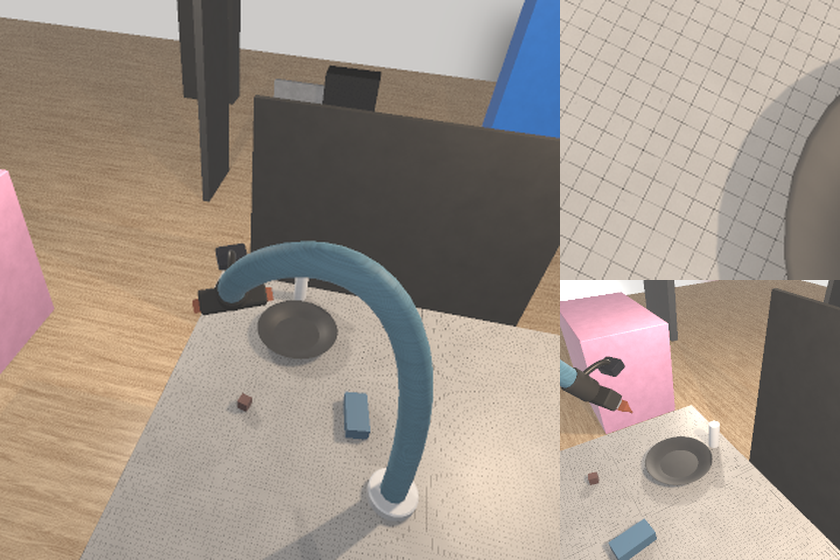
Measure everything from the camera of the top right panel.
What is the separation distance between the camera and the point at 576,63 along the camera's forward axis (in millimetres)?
286

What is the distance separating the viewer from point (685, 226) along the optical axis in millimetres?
271

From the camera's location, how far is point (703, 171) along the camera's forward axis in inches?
10.99

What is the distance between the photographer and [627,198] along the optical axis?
272 mm

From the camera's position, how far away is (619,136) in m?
0.28

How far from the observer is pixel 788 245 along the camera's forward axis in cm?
25.1
